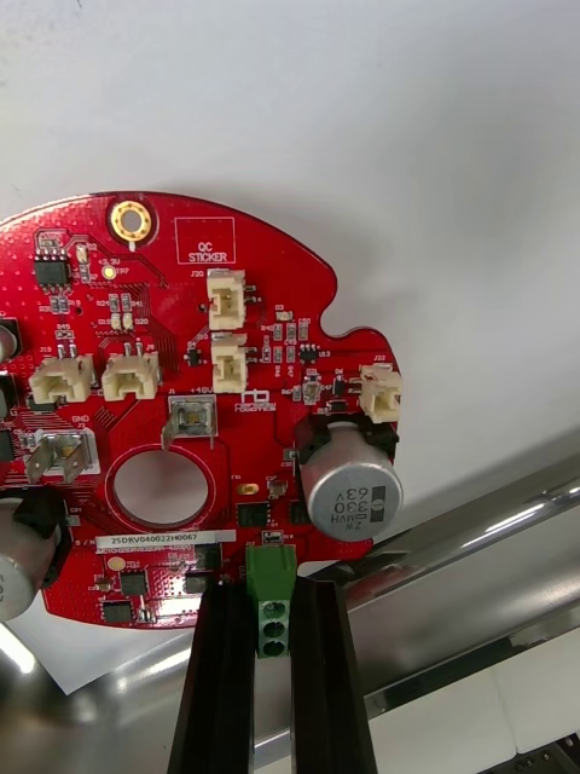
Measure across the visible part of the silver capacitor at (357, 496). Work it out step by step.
Actual size ≈ 1.9 cm
Endpoints: (313, 454), (387, 525)
Size in pixels = √((387 - 313)² + (525 - 454)²) = 103 px
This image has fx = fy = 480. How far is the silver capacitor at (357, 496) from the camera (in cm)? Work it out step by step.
Distance = focal length × actual size / size in pixels = 480 × 1.9 / 103 = 8.9 cm
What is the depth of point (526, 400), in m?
0.123
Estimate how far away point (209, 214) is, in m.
0.077
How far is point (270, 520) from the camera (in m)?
0.103
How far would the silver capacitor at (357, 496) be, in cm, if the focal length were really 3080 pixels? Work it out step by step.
Distance = focal length × actual size / size in pixels = 3080 × 1.9 / 103 = 56.8 cm
